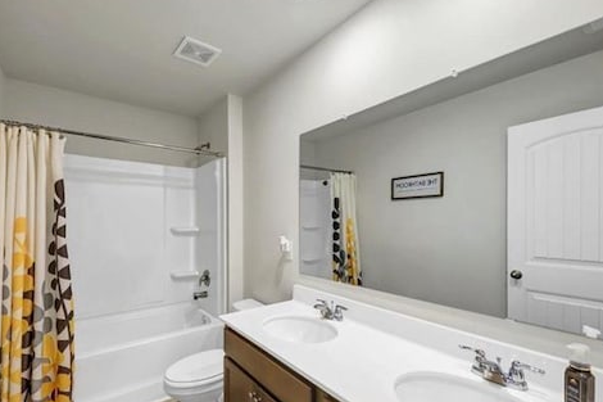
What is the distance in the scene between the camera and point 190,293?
2.95 metres

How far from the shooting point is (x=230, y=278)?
2.43m

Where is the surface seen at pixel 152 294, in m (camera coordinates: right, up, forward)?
(-1.45, -0.92, 2.76)

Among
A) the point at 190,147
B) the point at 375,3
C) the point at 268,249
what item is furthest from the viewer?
the point at 190,147

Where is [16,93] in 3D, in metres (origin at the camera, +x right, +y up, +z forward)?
(-2.24, 0.83, 2.33)

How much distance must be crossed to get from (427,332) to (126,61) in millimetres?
2464

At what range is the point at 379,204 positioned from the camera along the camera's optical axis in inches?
60.1

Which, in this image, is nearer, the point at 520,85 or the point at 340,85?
the point at 520,85

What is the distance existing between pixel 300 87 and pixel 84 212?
2.12 meters

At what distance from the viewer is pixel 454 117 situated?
1277 millimetres

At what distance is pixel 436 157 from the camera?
1.31m

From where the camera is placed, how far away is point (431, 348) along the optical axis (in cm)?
116

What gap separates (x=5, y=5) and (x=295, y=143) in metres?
1.67

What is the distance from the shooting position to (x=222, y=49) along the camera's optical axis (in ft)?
6.48

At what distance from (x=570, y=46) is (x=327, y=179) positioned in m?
1.12

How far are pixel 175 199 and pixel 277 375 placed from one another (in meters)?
2.30

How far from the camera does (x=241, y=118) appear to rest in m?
2.64

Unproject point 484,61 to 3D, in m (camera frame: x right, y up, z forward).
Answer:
(0.67, 0.50, 1.15)

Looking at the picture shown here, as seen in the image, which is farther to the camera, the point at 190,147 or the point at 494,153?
the point at 190,147

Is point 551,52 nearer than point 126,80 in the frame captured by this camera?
Yes

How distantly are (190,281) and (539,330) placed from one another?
9.20ft

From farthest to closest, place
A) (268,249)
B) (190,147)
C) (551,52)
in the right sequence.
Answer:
(190,147)
(268,249)
(551,52)

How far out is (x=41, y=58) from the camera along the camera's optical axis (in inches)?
80.6
